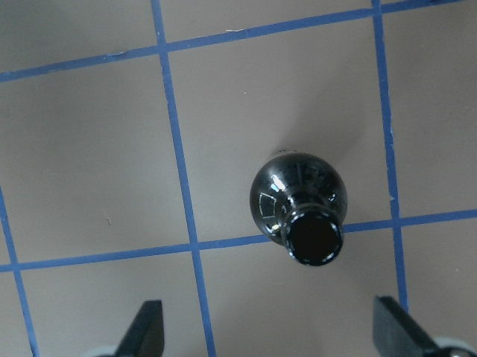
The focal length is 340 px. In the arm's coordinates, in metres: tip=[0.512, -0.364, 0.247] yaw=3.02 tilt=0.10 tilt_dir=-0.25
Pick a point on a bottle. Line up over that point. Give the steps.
Bottle: at (308, 181)
Going straight down, the gripper lands at: (271, 210)
Offset right in the image ~ 0.027 m
Offset up in the image ~ 0.051 m
Image right, in the arm's axes = (cos(yaw), sin(yaw)) = (cos(3.02), sin(3.02)) = (-0.993, 0.121)
Image up, in the arm's axes = (-sin(yaw), cos(yaw)) = (-0.121, -0.993)
Move = offset right * image right + offset up * image up = 0.027 * (-0.993, 0.121) + 0.051 * (-0.121, -0.993) = (-0.033, -0.047) m
New position = tip + move = (0.512, -0.364) + (-0.033, -0.047) = (0.479, -0.411) m
Distance to move = sqrt((-0.033)**2 + (-0.047)**2) = 0.057 m
Lined up to begin with (within 0.02 m)? 0.057 >= 0.02, so no
